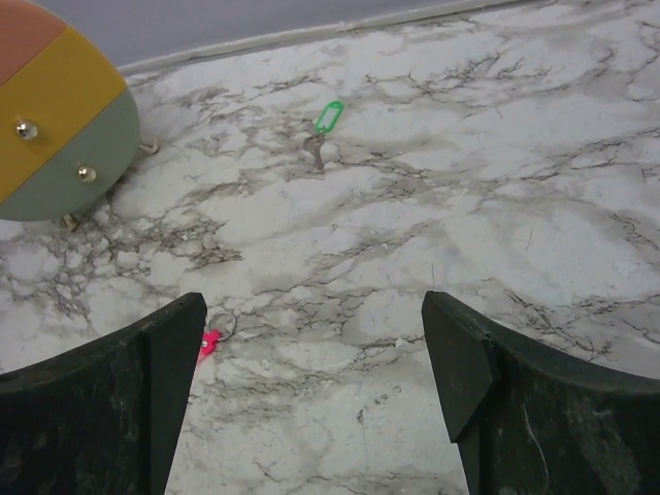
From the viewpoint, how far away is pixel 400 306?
34.7cm

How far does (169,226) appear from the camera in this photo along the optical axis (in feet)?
1.607

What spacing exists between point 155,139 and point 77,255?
188 millimetres

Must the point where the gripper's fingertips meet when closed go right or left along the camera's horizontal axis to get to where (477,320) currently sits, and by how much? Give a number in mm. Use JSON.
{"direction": "right", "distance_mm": 47}

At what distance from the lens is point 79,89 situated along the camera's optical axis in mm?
447

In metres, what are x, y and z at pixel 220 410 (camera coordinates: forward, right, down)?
(0.362, -0.100, 0.145)

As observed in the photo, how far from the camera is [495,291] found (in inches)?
12.83

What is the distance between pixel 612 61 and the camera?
38.2 centimetres

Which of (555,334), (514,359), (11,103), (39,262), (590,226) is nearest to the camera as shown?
(514,359)

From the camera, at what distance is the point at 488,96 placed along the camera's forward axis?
413 mm

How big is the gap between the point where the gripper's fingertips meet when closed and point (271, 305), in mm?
251

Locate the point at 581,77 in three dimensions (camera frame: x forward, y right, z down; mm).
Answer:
(385, 239, -165)

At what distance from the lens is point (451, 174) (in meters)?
0.388

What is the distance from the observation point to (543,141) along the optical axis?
36.9 centimetres

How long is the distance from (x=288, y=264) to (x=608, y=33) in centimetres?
39.2

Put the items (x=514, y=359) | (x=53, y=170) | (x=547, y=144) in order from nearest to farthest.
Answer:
(x=514, y=359) → (x=547, y=144) → (x=53, y=170)

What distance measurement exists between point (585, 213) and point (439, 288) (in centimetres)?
13.2

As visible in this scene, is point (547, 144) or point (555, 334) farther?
point (547, 144)

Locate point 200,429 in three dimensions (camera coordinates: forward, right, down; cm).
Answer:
(36.0, -11.7, 16.1)

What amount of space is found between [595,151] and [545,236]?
94 millimetres

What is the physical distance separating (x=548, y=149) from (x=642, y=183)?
0.078 meters

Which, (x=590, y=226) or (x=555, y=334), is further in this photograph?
(x=590, y=226)

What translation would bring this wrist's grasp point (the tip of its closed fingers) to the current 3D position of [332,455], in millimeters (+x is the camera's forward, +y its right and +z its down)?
(164, 7, 142)

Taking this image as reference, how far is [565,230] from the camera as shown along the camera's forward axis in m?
0.328

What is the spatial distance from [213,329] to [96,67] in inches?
12.67

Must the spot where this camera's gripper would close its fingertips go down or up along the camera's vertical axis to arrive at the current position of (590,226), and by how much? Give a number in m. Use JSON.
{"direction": "up", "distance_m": 0.037}
